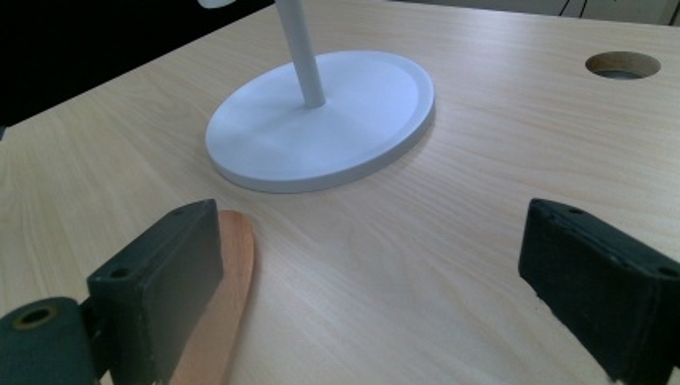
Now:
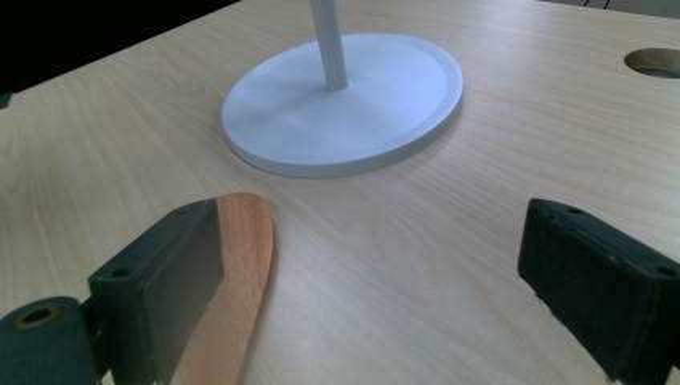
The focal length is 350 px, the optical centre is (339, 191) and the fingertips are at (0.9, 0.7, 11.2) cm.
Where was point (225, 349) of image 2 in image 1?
[208, 360]
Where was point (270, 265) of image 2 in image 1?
[251, 279]
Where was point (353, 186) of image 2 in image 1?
[330, 199]
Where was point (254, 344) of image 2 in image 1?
[236, 354]
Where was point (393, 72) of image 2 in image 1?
[368, 87]
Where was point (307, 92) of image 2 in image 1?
[286, 110]
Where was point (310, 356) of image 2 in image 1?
[289, 363]
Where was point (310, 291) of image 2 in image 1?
[289, 301]
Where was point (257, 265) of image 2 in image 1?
[239, 279]
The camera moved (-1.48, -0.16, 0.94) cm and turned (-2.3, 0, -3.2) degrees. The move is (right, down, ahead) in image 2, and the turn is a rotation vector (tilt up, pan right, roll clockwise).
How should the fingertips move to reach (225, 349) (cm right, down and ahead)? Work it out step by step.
In image 1: (208, 360)
Lens distortion: small
With the camera's turn undone = (208, 360) rotated by (2.3, 0, 3.2) degrees = (202, 336)
Shift in x = 202 - 225 = -23 px
Pixels from centre = 202 - 339 = -137 px
Depth = (focal length * move right - pixels from centre * move ahead) / shift = (350 * (-1.48) - (-137) * 0.94) / (-23) = (-518 - (-128.78)) / (-23) = -389.22 / (-23) = 16.9 cm
Right of the camera = (x - centre x) * depth / focal length = (225 - 339) * 16.9 / 350 = -5.5 cm
Down from the camera = (y - centre y) * depth / focal length = (349 - 191) * 16.9 / 350 = 7.6 cm
Offset = (right, down, depth) - fingertips = (-5.5, 7.6, 16.9) - (0.9, 0.7, 11.2) = (-6.4, 6.9, 5.7) cm
Between the fingers? no
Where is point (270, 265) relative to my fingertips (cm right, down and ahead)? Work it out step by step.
In image 1: (251, 279)
Lens distortion: small
With the camera's turn undone = (251, 279) rotated by (2.3, 0, 3.2) degrees = (247, 259)
Shift in x = 247 - 270 = -23 px
Pixels from centre = 247 - 339 = -92 px
Depth = (focal length * move right - pixels from centre * move ahead) / shift = (350 * (-1.48) - (-92) * 0.94) / (-23) = (-518 - (-86.48)) / (-23) = -431.52 / (-23) = 18.8 cm
Right of the camera = (x - centre x) * depth / focal length = (270 - 339) * 18.8 / 350 = -3.7 cm
Down from the camera = (y - centre y) * depth / focal length = (265 - 191) * 18.8 / 350 = 4.0 cm
Offset = (right, down, depth) - fingertips = (-3.7, 4.0, 18.8) - (0.9, 0.7, 11.2) = (-4.6, 3.3, 7.6) cm
Between the fingers? no
